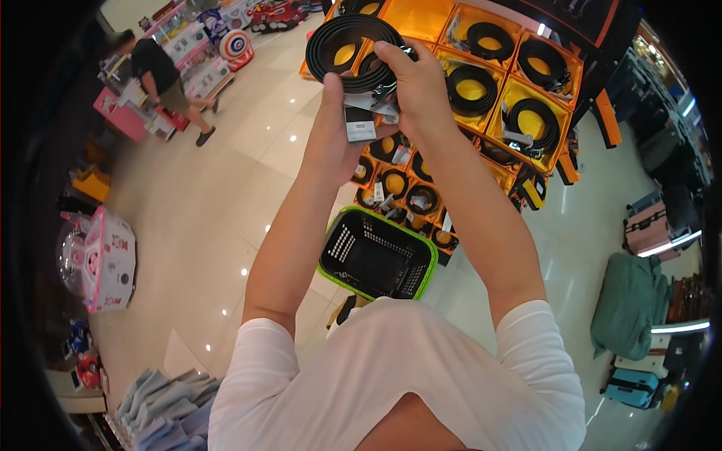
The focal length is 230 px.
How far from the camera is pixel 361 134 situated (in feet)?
0.882

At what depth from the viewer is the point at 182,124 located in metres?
1.918

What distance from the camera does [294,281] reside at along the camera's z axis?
291mm

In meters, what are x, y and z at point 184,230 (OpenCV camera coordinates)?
(-2.011, -0.057, 1.908)

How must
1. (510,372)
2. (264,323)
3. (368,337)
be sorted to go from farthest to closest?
(368,337) → (264,323) → (510,372)

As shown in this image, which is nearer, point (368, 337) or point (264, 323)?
point (264, 323)

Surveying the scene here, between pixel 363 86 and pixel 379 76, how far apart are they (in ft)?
0.070

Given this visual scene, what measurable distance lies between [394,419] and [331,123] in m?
0.306

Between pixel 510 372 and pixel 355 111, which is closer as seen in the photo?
pixel 510 372

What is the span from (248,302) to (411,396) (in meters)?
0.251

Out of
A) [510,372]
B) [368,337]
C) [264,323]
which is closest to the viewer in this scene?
[510,372]

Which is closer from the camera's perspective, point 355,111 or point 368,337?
point 355,111

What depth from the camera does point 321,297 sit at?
143.5 cm

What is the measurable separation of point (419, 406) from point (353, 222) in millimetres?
1070

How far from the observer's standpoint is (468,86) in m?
0.374

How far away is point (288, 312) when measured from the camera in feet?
1.024

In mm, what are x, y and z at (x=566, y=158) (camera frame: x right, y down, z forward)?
(681, -267, 542)

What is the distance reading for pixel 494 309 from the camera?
261 millimetres

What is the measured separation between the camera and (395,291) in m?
1.354

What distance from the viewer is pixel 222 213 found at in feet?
5.608

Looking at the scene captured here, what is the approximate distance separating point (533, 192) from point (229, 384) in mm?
1140

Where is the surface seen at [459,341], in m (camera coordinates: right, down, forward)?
(0.131, 0.155, 0.293)

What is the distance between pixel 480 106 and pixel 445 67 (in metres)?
0.123
